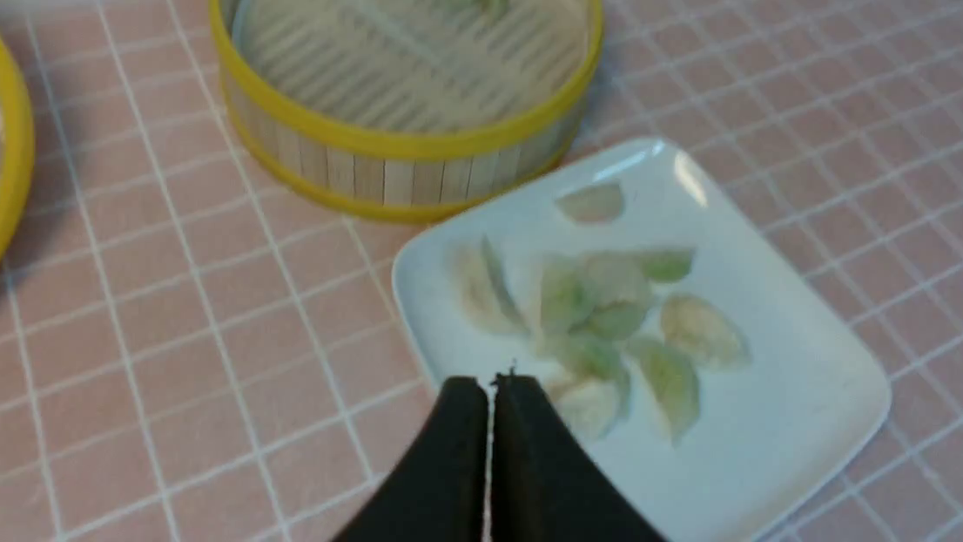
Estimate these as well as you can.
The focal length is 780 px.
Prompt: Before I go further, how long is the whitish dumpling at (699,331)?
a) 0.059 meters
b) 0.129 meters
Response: a)

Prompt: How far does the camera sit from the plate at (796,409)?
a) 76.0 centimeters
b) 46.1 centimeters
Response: b)

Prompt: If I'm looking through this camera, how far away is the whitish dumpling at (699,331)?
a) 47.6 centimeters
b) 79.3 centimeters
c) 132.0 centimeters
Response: a)

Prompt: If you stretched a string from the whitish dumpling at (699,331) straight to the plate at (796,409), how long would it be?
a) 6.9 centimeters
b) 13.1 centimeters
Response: a)

